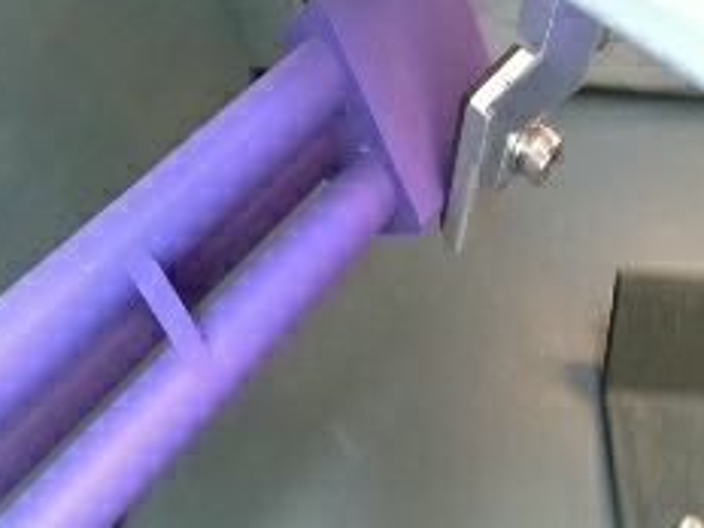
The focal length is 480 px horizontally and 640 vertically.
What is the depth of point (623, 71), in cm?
28.5
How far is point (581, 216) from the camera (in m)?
0.26
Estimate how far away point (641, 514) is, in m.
0.19
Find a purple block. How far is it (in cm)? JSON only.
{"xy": [402, 25], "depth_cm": 13.6}
